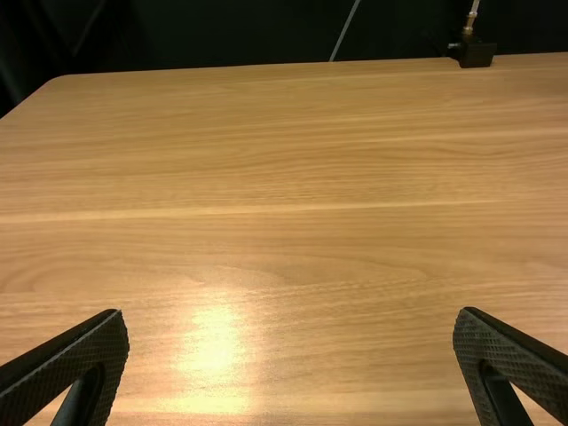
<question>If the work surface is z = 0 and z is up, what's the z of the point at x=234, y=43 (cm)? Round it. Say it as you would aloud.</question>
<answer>Two centimetres</answer>
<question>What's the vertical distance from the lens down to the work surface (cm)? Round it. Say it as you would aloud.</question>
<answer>Twenty-one centimetres</answer>
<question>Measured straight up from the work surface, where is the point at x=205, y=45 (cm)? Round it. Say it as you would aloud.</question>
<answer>Two centimetres</answer>
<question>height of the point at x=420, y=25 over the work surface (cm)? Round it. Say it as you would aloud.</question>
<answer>Three centimetres</answer>
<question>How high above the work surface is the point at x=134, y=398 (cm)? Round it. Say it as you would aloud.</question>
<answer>Zero centimetres</answer>
